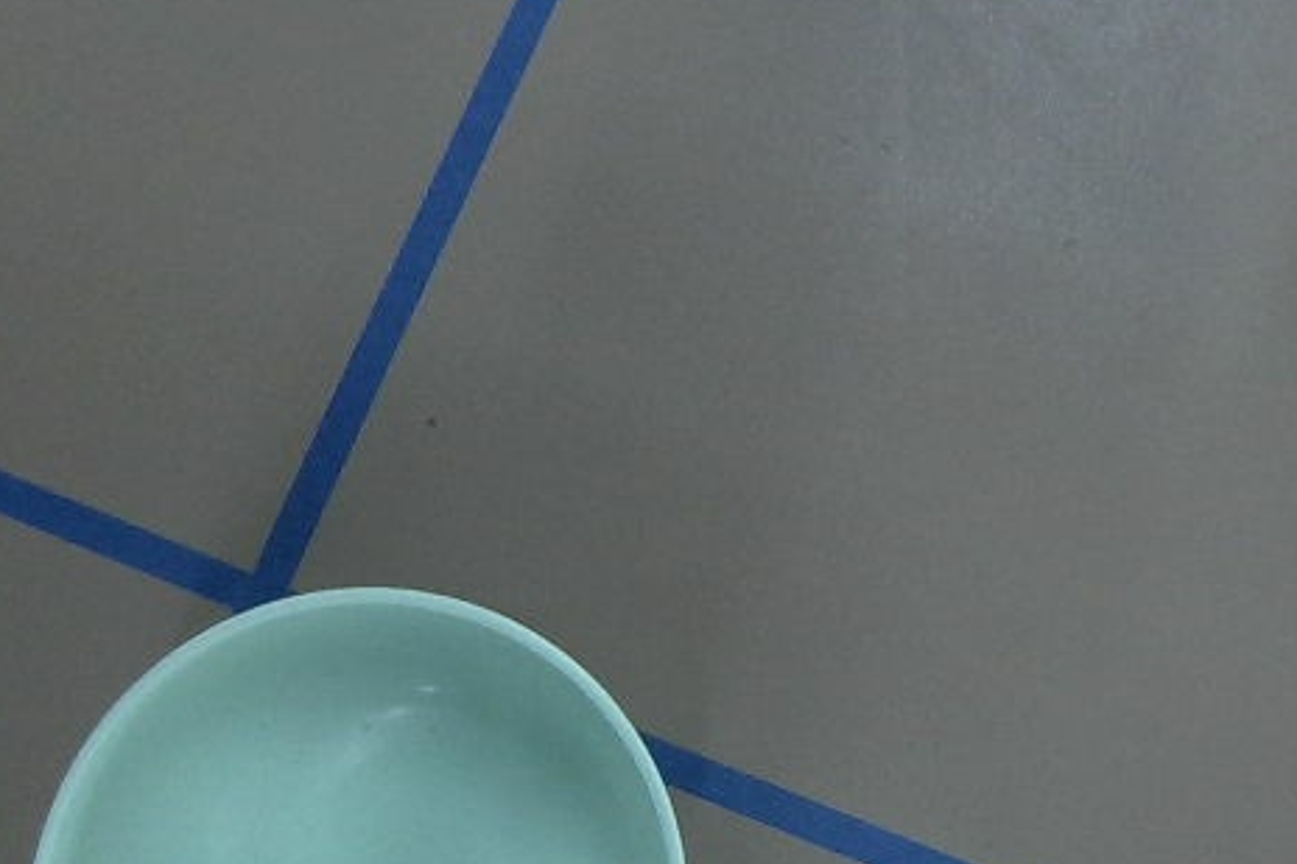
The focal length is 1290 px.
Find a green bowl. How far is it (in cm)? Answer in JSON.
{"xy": [361, 840], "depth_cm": 31.3}
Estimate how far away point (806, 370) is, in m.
0.34
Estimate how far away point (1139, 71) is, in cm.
35.1
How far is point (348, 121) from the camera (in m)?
0.34
